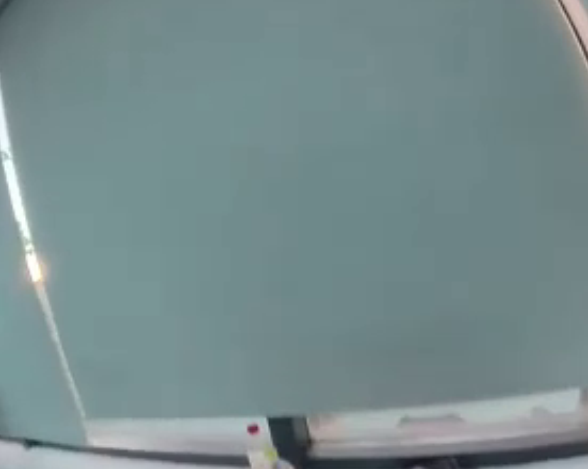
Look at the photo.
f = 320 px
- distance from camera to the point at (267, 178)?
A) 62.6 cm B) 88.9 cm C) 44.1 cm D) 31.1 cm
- B) 88.9 cm
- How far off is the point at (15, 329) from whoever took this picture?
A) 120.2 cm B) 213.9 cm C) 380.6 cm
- A) 120.2 cm
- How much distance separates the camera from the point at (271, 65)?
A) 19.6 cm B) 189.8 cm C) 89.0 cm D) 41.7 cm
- C) 89.0 cm
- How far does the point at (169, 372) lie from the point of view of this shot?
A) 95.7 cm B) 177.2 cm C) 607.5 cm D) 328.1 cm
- A) 95.7 cm
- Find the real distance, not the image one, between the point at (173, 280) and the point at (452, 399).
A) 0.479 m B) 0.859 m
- B) 0.859 m
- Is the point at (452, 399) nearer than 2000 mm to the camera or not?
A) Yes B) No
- A) Yes
